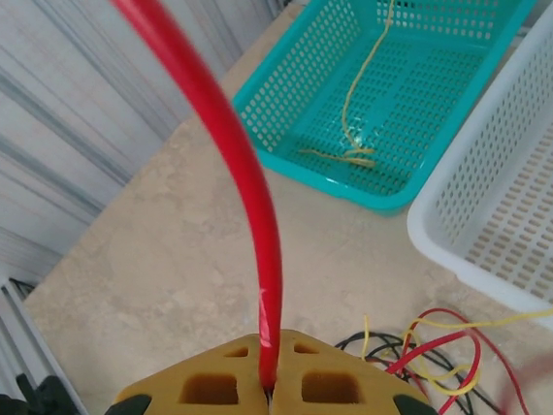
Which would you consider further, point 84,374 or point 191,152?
point 191,152

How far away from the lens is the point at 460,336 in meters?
0.370

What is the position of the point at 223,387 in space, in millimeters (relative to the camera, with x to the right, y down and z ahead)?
(-10, 34, 72)

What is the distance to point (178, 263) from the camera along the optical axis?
528mm

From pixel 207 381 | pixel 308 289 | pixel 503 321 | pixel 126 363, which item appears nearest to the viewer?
pixel 207 381

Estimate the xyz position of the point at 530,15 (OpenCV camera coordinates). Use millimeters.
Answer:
(308, -232, 469)

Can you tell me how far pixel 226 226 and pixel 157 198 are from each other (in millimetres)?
146

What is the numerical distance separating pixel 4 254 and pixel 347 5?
2.190 ft

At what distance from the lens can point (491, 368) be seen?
35.0 cm

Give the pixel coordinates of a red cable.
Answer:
[244, 176]

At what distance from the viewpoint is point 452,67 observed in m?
0.520

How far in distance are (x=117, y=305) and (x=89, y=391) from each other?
0.111 meters

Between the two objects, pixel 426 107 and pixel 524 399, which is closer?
pixel 524 399

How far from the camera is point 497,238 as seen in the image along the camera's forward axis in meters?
0.396

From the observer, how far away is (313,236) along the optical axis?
0.477 metres

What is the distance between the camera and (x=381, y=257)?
435mm

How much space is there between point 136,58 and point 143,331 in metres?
0.434

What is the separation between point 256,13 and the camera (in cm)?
75.9
